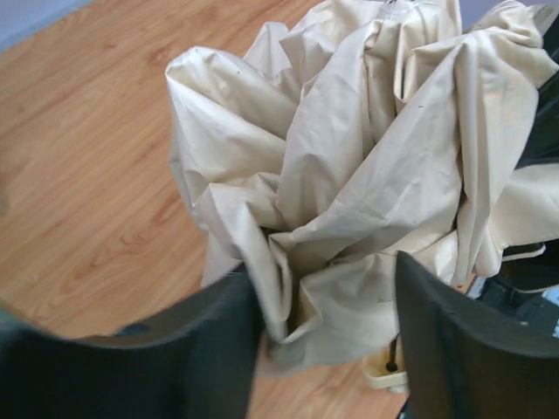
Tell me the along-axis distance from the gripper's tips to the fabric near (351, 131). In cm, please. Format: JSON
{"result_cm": 1.9}

